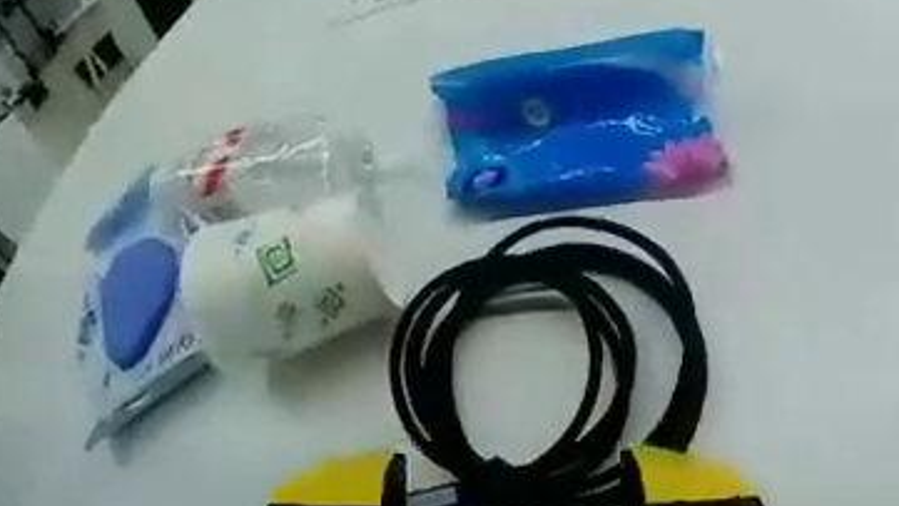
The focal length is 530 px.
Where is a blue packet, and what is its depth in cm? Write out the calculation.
Location: (603, 123)
Edges: (452, 148), (705, 106)
Size in the image = √((705 - 452)² + (148 - 106)²) = 256 px
Real size ≈ 12.2 cm
Distance = focal length · real size / size in the image = 530 · 12.2 / 256 = 25.3 cm
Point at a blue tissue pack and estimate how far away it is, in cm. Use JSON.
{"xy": [138, 347], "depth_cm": 25.4}
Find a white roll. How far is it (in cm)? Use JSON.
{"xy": [282, 280], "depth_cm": 19.1}
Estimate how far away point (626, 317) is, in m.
0.18
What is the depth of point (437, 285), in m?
0.21
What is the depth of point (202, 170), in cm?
26.2
